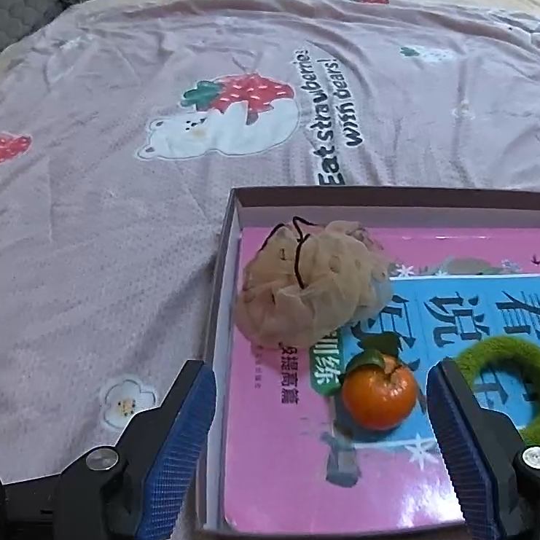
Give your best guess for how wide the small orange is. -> Approximately 0.038 m.
